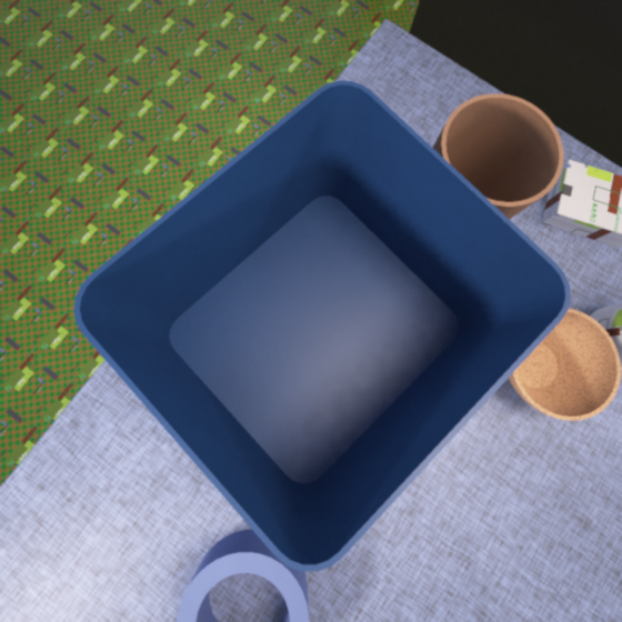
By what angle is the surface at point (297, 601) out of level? About 0°
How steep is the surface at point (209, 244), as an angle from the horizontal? About 90°
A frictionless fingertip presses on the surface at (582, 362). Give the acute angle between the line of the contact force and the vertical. About 57°
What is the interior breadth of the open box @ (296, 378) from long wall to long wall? About 21.5 cm
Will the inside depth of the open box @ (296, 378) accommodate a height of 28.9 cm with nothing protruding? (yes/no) No
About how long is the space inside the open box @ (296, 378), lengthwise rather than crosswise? About 24.0 cm
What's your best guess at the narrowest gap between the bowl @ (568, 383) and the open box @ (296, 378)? About 3.1 cm
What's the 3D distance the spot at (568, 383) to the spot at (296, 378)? About 27.6 cm
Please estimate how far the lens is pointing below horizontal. About 80°
